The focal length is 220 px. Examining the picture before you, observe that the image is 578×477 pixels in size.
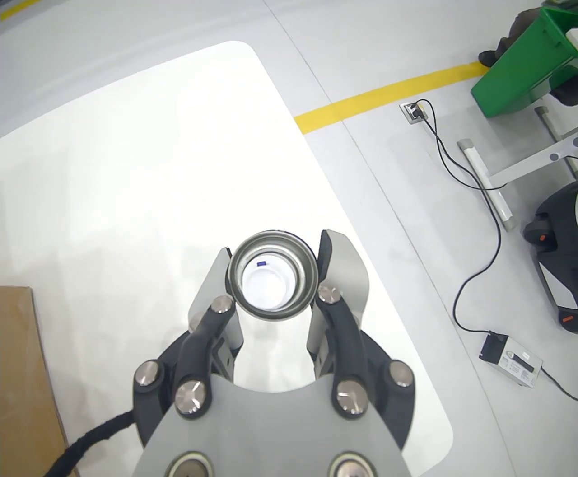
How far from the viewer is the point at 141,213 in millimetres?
243

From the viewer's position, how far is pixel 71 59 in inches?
39.23

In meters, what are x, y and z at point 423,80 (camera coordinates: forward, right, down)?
(1.127, 0.765, -0.871)

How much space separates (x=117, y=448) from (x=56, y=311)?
155 millimetres

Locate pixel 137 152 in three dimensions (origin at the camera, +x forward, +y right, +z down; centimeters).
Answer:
(25.3, -17.9, -10.2)

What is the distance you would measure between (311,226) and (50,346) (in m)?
0.311

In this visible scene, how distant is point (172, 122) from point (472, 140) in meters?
1.424

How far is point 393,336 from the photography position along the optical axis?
24.3 cm

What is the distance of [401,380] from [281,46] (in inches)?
58.14

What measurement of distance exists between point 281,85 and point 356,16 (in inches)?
29.32

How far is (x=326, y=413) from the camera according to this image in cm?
5.5

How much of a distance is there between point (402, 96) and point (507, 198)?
744 mm

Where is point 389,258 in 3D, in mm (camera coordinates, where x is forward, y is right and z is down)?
(888, 426, 87)

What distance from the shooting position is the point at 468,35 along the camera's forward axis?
125.4 centimetres

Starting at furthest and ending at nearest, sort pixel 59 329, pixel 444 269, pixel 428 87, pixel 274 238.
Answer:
pixel 428 87, pixel 444 269, pixel 59 329, pixel 274 238

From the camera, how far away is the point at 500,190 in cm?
101.9

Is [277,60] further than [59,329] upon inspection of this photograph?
Yes

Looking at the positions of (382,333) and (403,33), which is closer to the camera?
(382,333)

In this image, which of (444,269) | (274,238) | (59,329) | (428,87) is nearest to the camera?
(274,238)

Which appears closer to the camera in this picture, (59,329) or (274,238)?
(274,238)

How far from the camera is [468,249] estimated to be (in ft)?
3.013

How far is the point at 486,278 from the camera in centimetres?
89.0

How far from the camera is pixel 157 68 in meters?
0.273
